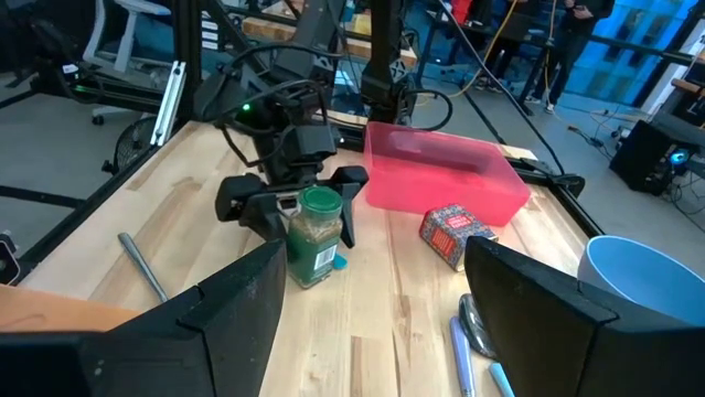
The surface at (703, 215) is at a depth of 276.8 cm.
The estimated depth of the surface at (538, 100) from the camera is 426.6 cm.
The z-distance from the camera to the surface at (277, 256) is 9.5 cm.
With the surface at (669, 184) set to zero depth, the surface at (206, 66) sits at -224.4 cm.
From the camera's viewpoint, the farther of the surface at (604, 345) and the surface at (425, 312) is the surface at (425, 312).
